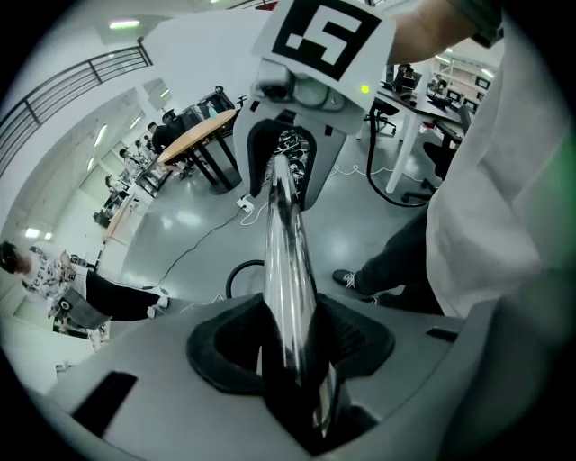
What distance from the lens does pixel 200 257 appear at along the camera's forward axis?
1.208 meters

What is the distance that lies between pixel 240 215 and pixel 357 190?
3.888ft

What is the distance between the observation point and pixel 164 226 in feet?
5.422

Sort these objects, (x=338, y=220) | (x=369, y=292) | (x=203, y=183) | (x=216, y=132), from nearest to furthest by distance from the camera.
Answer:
(x=369, y=292) < (x=338, y=220) < (x=216, y=132) < (x=203, y=183)

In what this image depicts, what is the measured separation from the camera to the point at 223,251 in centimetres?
117.7

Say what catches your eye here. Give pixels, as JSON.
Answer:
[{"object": "tube", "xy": [289, 262]}]

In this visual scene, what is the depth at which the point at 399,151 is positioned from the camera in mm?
1388

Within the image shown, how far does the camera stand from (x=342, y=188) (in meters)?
1.245

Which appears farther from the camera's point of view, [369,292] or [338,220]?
[338,220]

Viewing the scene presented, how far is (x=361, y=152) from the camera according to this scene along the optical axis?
1.482 metres

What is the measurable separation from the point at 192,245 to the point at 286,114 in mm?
1626

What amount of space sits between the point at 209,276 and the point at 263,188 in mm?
1058

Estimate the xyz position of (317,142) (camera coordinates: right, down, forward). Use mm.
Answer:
(27, -78, 111)

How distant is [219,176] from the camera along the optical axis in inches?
56.51

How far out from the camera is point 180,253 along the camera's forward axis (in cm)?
129.8

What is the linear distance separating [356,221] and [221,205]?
1438 millimetres

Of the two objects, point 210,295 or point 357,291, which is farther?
point 210,295

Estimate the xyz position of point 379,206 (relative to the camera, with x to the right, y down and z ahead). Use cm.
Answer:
(80.5, -18.4, 105.9)
